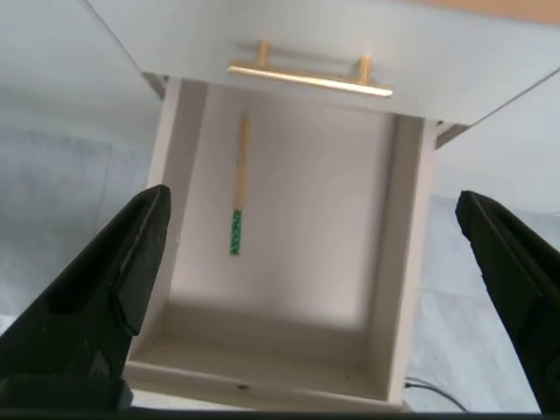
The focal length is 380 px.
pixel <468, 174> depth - 66.0 cm
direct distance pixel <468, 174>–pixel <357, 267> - 26.6 cm
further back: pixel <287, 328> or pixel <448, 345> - pixel <448, 345>
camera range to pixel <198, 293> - 60.4 cm
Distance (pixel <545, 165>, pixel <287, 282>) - 41.3 cm
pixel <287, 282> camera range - 60.6 cm
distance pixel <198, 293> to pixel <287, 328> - 15.0 cm
